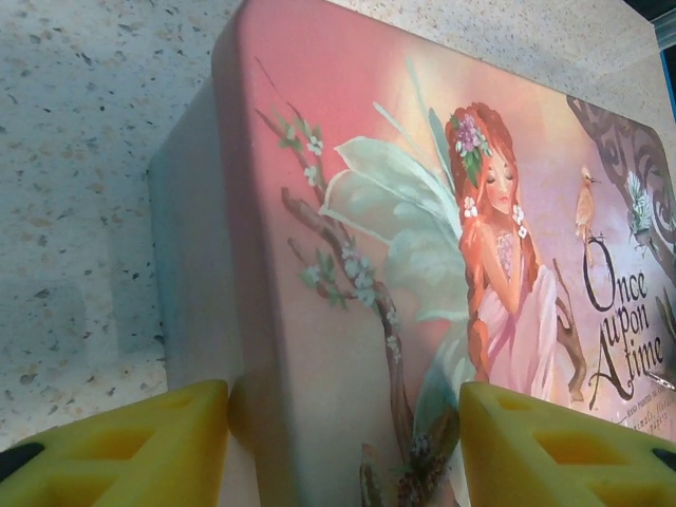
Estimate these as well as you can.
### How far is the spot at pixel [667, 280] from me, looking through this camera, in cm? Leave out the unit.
18.8

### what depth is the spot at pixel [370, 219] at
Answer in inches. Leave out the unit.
3.3

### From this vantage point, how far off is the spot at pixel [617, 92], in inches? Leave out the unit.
17.6

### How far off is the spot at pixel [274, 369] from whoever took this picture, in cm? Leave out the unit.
7.0

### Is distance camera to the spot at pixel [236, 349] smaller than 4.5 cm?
No.

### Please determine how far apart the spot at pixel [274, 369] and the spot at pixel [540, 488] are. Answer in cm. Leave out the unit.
4.3

